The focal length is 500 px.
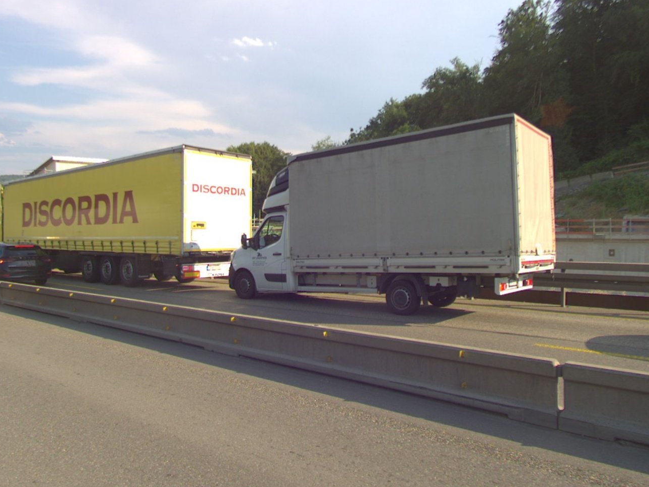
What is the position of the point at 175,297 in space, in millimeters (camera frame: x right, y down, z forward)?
(-3986, 1412, 13202)

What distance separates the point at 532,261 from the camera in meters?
8.92

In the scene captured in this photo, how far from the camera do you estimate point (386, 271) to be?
9.74m

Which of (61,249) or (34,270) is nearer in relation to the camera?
(34,270)

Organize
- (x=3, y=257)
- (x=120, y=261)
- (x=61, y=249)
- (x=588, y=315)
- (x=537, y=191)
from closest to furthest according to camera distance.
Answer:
(x=537, y=191)
(x=588, y=315)
(x=3, y=257)
(x=120, y=261)
(x=61, y=249)

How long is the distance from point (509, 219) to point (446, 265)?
131 cm

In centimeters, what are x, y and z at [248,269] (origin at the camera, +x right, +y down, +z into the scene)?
(-185, 61, 1213)

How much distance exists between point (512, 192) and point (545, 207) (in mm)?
1823

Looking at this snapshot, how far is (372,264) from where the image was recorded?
390 inches

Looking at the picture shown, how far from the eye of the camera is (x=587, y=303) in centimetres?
1159

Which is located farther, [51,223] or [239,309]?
[51,223]

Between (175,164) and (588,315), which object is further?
(175,164)

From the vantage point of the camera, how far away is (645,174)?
50.6 m

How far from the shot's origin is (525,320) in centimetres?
909

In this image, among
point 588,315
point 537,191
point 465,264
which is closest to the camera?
point 465,264

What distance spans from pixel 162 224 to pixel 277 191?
13.9 feet

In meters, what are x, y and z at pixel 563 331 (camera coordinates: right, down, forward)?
(3.79, 1.36, 8.32)

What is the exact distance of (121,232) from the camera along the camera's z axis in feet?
50.2

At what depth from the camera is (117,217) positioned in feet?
50.6

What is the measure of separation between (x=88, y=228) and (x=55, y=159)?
32.8 metres

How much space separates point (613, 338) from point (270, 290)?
6.83m

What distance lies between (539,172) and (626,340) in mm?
3296

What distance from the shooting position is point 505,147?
8.45m
